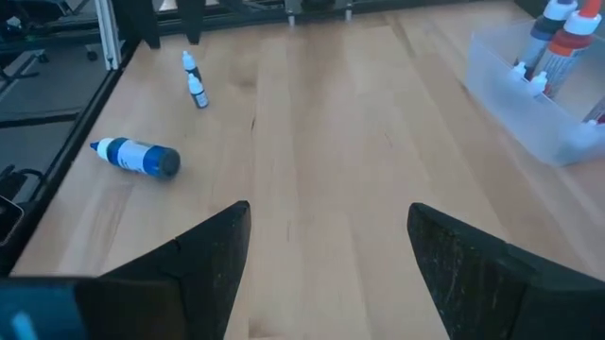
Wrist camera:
gripper pushed 480 mm where it points... still short of the white cap at 553,14? -> no
What left-right and up-down translation of the end effector aligns it with the white cap at 553,14, leaving depth alone? Use mm. Reply in plain English. -> Go 281 mm to the right and 99 mm up.
